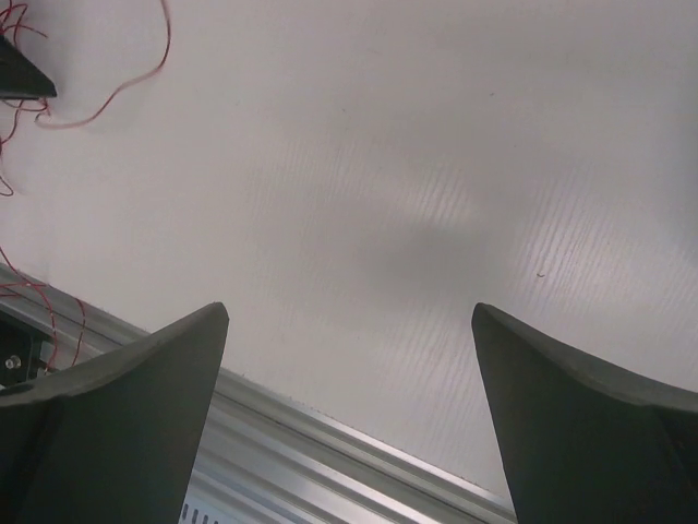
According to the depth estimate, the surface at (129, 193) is 37 centimeters from the camera.
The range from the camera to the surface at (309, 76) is 31 centimeters.
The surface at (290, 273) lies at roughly 33 centimeters from the camera.
